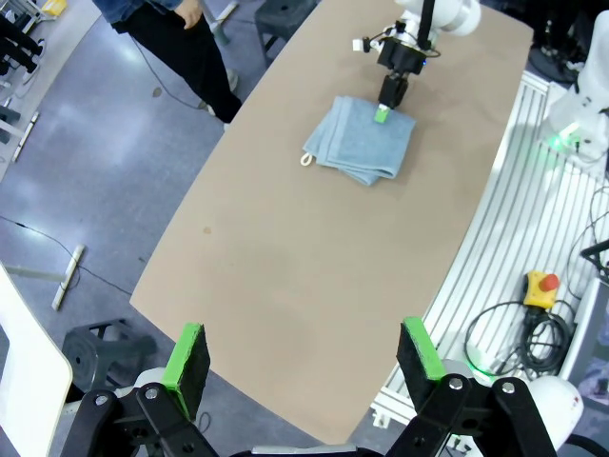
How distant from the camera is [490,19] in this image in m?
0.740

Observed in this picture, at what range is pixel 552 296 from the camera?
64.4 centimetres

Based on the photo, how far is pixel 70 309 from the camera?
1.840 meters

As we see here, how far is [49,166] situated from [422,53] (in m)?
2.737

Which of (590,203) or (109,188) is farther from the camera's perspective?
(109,188)

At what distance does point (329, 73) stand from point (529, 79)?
63.2cm

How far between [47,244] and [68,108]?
3.745 ft

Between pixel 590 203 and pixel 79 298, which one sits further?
pixel 79 298

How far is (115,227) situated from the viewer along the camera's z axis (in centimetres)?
187.7

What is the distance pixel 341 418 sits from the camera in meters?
0.628

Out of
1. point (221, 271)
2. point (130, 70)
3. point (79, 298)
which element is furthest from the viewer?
point (130, 70)

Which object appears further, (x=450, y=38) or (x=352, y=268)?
(x=450, y=38)

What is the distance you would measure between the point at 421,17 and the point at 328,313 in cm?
61.2

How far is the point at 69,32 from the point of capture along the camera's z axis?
251.8cm

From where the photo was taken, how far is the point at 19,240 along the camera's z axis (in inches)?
82.06

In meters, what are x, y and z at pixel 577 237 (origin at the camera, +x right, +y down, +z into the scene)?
(0.728, 0.006, 0.717)

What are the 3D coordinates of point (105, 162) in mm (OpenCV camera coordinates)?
(-1326, -485, 2004)

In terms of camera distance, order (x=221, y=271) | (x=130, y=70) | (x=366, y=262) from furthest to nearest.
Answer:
(x=130, y=70)
(x=221, y=271)
(x=366, y=262)

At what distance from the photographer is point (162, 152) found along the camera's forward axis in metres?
1.909

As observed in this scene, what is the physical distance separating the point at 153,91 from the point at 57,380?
1.901 m

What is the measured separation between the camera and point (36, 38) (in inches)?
107.37

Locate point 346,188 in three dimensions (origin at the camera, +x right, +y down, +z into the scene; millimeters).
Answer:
(90, -97, 721)

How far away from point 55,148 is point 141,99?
0.900 meters
